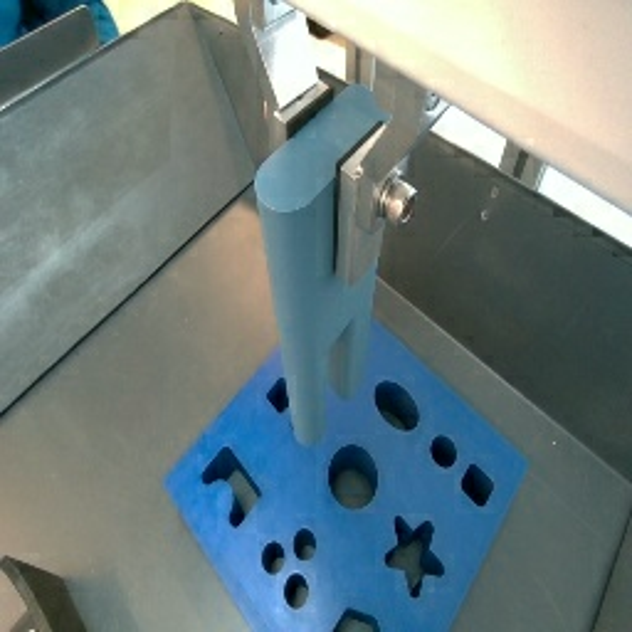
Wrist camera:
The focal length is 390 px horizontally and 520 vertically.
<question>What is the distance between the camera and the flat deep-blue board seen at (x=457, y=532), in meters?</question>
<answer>~0.310 m.</answer>
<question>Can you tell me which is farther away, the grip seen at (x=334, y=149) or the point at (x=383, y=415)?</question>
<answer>The point at (x=383, y=415).</answer>
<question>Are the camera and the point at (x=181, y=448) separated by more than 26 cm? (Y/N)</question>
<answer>Y.</answer>
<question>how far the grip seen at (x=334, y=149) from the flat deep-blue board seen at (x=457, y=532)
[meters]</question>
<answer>~0.277 m.</answer>
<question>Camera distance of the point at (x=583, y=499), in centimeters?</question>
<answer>~36.1 cm.</answer>
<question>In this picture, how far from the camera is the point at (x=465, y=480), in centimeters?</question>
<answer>~34.5 cm.</answer>
